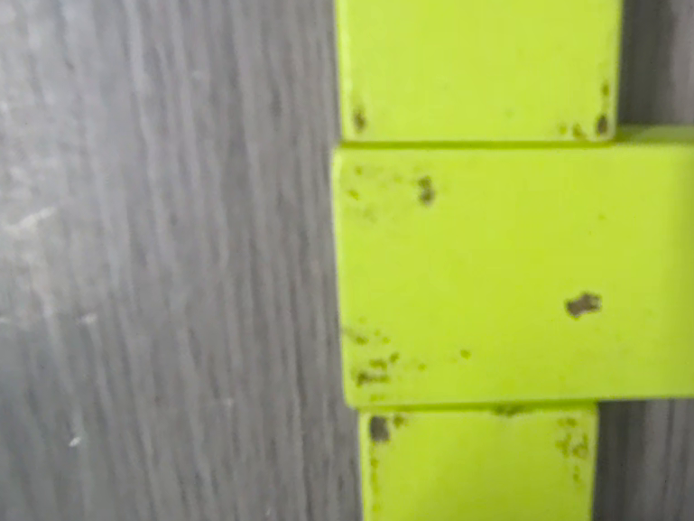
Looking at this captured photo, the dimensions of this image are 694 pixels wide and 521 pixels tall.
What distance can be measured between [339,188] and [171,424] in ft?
0.155

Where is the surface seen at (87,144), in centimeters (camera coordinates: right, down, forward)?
(-3.1, -1.4, 8.5)

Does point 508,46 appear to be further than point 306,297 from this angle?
No

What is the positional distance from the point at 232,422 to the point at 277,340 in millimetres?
14

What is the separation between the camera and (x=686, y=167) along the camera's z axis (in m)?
0.060

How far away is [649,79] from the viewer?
7.0 cm

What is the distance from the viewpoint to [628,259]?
6.4cm

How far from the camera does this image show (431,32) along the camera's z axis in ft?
0.201

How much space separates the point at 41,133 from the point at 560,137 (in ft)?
0.211

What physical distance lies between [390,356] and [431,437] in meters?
0.011

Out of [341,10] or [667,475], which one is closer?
[341,10]

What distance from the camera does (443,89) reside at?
6.2 cm

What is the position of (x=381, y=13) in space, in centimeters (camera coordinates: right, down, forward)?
(0.4, -2.4, 6.2)

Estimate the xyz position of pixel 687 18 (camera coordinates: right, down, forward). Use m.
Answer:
(0.042, -0.028, 0.067)

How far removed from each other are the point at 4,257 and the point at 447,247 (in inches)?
2.35

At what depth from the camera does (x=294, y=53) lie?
0.252ft

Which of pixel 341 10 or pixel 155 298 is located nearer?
pixel 341 10

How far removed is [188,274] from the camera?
8.8 centimetres

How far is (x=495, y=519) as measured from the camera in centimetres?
7.6

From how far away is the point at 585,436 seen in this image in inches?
2.78

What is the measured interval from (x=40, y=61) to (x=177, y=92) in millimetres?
16
